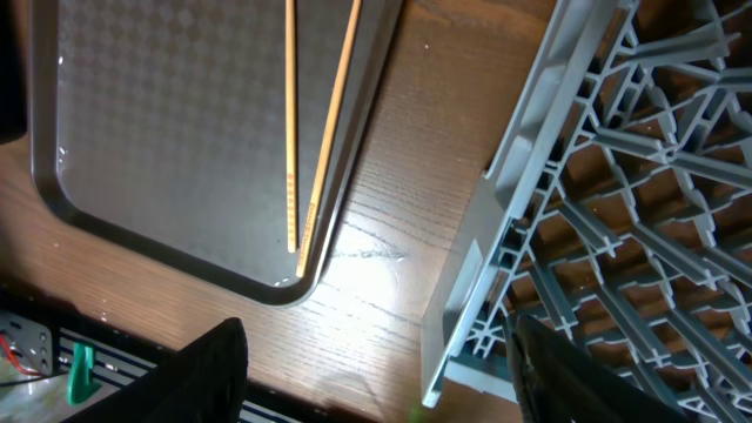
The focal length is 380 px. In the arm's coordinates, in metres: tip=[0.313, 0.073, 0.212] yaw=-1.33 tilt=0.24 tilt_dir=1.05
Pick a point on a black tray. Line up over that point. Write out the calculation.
Black tray: pixel (158, 72)
Spot straight below the gripper: (422, 181)
Gap right in the picture ~ -0.229 m
Gap up in the picture ~ 0.087 m
Picture right, in the arm's axes = (cos(yaw), sin(yaw)) = (cos(-1.33), sin(-1.33)) = (0.238, -0.971)
Picture up, in the arm's axes = (-sin(yaw), cos(yaw)) = (0.971, 0.238)
Move = gap right * picture right + gap up * picture up = -0.229 * (0.238, -0.971) + 0.087 * (0.971, 0.238) = (0.030, 0.243) m
New position = tip + move = (0.313, 0.073) + (0.030, 0.243) = (0.343, 0.316) m
Length of the move = sqrt(0.030**2 + 0.243**2) = 0.245 m
Lined up before moving (within 0.02 m)? 0.245 >= 0.02, so no
